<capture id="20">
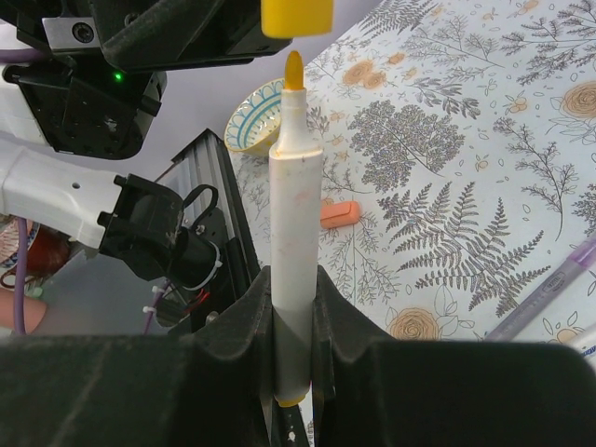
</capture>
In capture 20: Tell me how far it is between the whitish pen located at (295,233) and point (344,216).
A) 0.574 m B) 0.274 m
B
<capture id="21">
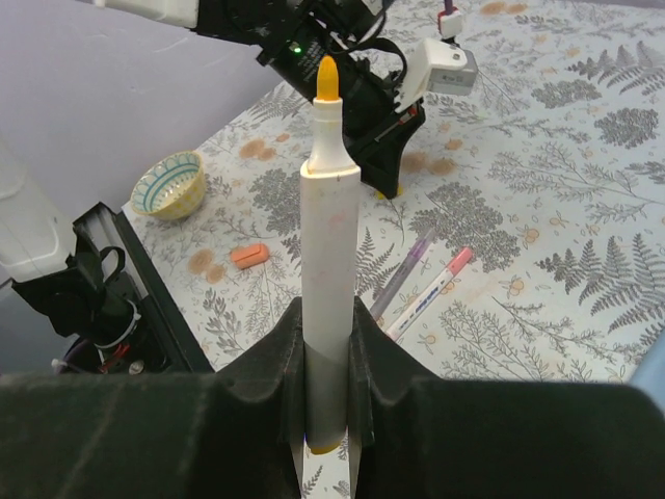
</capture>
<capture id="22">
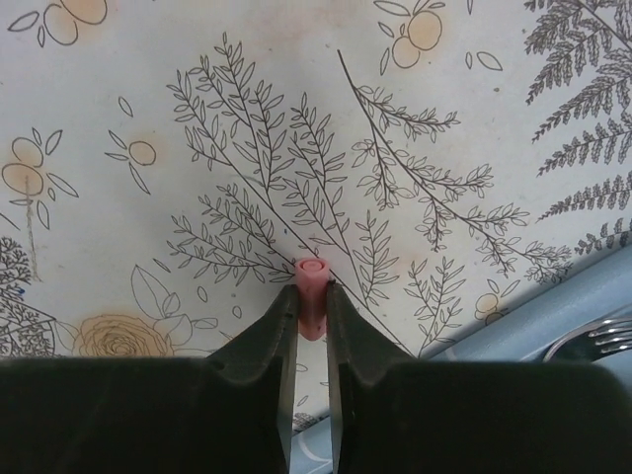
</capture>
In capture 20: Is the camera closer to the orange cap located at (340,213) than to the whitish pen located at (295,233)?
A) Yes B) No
B
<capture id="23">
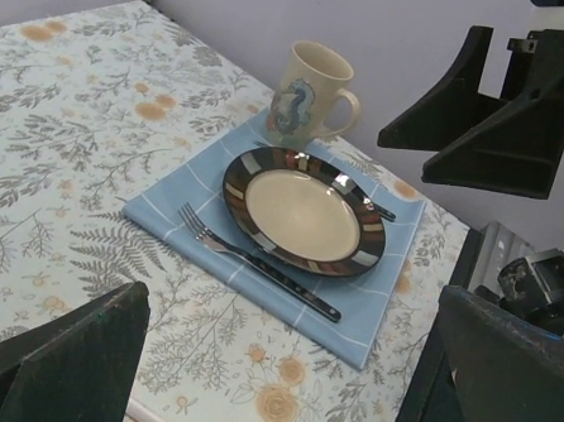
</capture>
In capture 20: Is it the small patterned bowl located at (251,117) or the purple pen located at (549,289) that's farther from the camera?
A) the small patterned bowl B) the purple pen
A
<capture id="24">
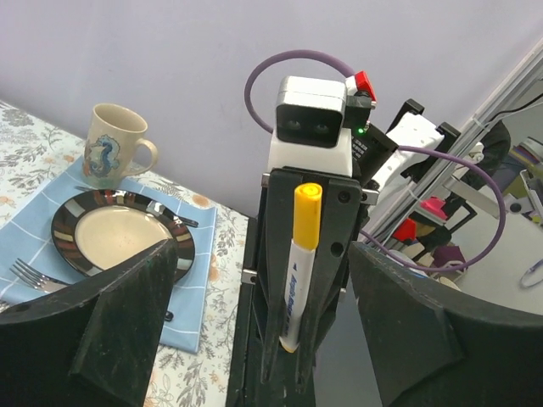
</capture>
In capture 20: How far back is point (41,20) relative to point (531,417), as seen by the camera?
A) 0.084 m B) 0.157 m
B
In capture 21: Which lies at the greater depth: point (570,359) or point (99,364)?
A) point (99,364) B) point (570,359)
A
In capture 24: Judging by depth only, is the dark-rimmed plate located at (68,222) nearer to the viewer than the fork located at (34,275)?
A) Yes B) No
B
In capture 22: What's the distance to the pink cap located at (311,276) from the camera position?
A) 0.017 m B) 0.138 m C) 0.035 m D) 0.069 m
B
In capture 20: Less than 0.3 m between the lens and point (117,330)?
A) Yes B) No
B
